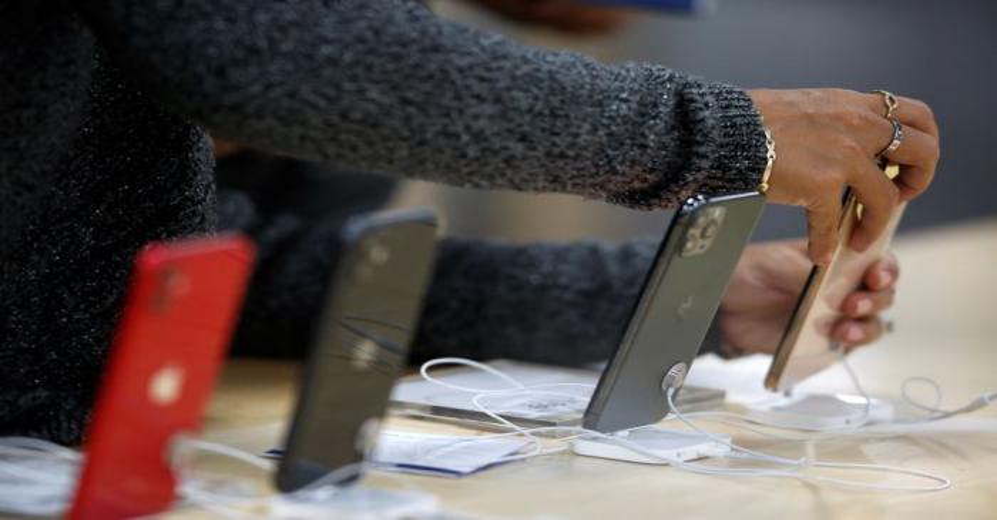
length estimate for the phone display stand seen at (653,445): 8.8 cm
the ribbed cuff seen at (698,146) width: 8.8 cm
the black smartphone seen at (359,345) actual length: 14.2 cm
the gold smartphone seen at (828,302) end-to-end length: 16.5 cm
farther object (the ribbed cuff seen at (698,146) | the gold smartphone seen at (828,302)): the gold smartphone
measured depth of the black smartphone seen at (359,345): 104.8 cm
